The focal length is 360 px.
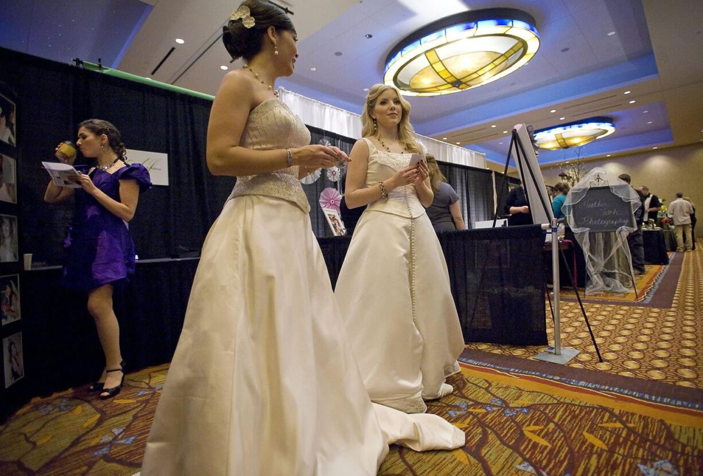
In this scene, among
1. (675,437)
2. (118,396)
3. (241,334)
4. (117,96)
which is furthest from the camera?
(117,96)

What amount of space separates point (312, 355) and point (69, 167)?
6.52 feet

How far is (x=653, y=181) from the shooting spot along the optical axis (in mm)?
15445

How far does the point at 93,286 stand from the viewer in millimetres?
2217

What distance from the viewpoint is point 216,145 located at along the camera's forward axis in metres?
1.12

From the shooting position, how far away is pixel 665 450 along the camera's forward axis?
1.36 m

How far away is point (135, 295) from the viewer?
268 cm

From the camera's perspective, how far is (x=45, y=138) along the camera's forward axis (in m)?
2.81

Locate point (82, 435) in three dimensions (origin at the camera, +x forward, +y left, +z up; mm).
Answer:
(1751, 1324, -971)

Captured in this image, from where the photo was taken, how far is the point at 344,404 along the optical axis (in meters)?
1.19

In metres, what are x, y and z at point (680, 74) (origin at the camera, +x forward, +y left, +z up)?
(7.49, -6.93, 3.43)

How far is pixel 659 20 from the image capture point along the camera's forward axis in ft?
18.1

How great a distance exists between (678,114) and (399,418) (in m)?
13.7

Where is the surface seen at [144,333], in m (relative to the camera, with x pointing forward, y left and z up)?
(2.75, 1.60, -0.74)

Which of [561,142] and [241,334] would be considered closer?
[241,334]

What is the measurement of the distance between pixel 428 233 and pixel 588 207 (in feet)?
12.9

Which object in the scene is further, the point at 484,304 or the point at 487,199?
the point at 487,199

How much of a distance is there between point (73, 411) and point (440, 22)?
22.0 feet

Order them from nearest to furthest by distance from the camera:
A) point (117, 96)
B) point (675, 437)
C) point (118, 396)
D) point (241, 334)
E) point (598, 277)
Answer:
point (241, 334) < point (675, 437) < point (118, 396) < point (117, 96) < point (598, 277)

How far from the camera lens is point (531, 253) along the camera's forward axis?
2783 millimetres

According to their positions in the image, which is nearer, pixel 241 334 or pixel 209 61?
pixel 241 334

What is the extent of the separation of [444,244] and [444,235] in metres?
0.08

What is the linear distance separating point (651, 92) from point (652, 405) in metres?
9.76
